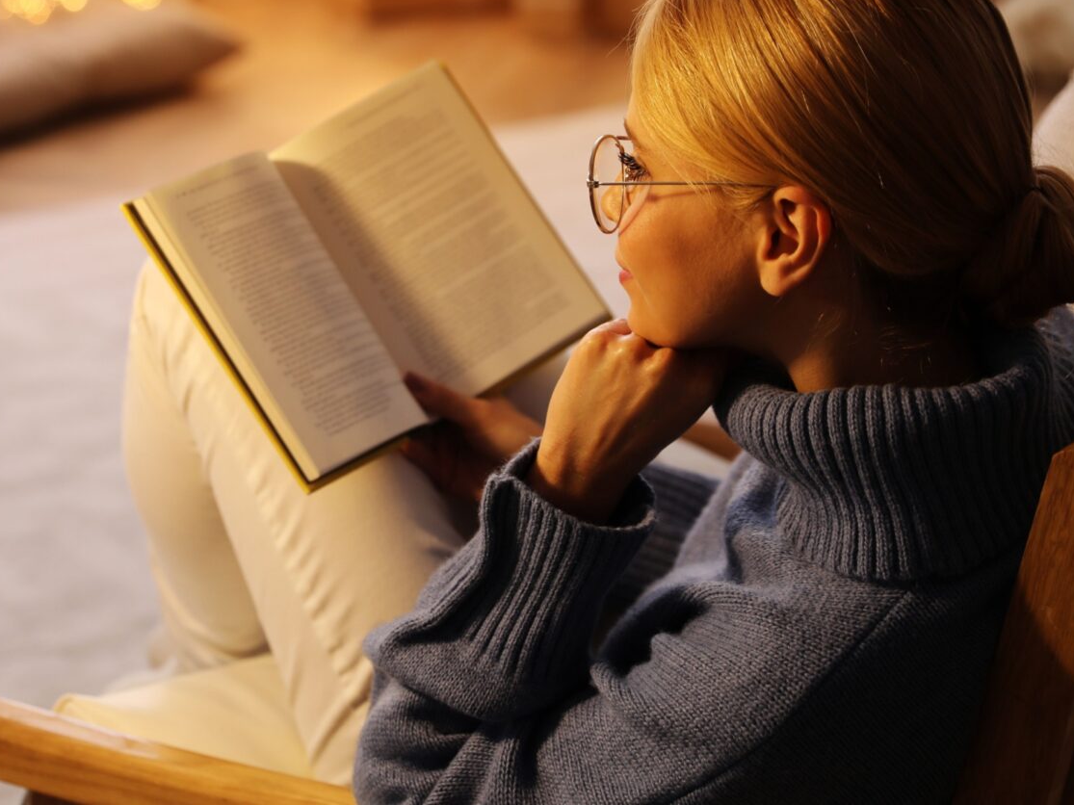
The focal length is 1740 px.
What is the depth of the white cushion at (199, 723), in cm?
126.5
